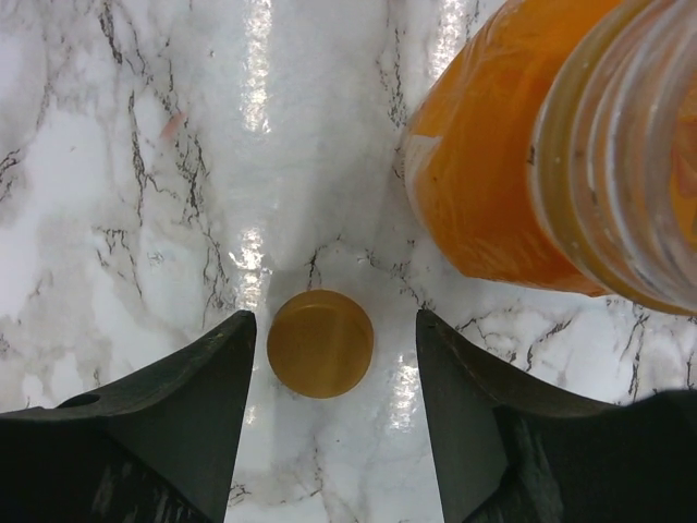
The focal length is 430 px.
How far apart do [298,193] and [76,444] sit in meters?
0.12

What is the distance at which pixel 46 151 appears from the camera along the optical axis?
15.8cm

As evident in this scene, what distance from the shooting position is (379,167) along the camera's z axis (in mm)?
152

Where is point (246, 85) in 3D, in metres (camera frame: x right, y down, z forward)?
(-0.037, -0.062, 0.148)

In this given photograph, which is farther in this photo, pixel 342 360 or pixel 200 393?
pixel 342 360

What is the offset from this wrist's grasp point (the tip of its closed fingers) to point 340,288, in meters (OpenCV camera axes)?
(0.002, -0.010, 0.014)

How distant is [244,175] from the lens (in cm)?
15.6

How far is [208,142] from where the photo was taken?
15.4 centimetres

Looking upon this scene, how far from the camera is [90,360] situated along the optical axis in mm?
177

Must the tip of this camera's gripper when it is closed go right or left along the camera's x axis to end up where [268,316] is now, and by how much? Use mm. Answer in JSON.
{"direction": "left", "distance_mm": 26}

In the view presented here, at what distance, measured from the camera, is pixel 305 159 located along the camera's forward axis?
0.15 meters

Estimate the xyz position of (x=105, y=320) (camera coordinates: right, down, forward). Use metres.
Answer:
(-0.100, 0.023, 0.173)

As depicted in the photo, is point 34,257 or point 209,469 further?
point 34,257

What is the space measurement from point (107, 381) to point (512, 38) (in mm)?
191

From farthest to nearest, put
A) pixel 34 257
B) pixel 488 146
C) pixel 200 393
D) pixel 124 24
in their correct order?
1. pixel 34 257
2. pixel 124 24
3. pixel 200 393
4. pixel 488 146

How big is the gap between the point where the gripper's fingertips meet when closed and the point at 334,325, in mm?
2

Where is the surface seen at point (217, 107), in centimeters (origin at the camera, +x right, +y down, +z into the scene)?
(-4.8, -5.5, 15.1)

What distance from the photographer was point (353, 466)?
0.18 metres

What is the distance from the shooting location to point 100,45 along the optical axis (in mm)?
148

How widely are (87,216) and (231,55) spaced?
0.08 meters

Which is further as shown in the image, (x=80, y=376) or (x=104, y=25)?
(x=80, y=376)

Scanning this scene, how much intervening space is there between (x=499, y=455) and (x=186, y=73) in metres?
0.15

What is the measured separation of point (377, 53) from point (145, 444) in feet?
0.43

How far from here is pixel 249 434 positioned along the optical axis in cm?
18.0

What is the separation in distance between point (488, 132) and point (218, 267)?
0.12 metres

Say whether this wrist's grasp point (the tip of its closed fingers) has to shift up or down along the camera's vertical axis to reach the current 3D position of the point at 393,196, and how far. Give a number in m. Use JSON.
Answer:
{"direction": "up", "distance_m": 0.044}

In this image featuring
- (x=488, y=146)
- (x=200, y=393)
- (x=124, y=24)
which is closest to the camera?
(x=488, y=146)
